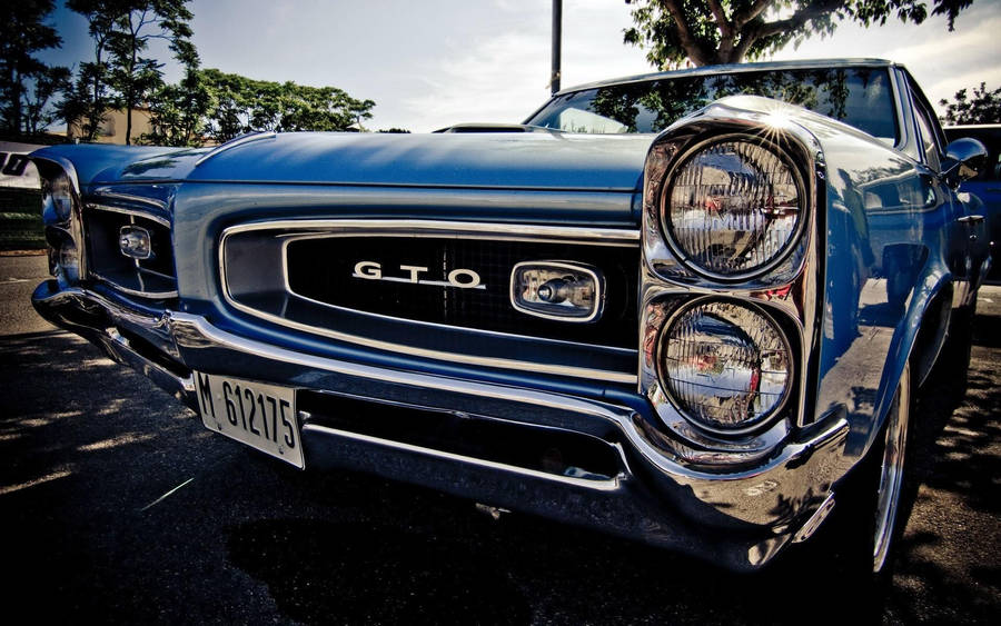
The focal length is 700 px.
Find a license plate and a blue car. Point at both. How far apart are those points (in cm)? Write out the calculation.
License plate: at (251, 414), depth ≈ 141.1 cm
Blue car: at (560, 300), depth ≈ 124.7 cm
Difference across the image ≈ 64.9 cm
Depth difference = 141.1 - 124.7 = 16.4 cm
Total distance = √(difference across the image² + depth difference²) = √(64.9² + 16.4²) = 66.9 cm
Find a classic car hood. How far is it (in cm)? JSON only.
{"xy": [396, 159], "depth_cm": 135.5}
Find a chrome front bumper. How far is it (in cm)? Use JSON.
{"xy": [494, 475], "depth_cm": 119.3}
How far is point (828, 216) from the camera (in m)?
0.973
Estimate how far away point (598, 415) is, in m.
1.097
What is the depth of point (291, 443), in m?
1.367
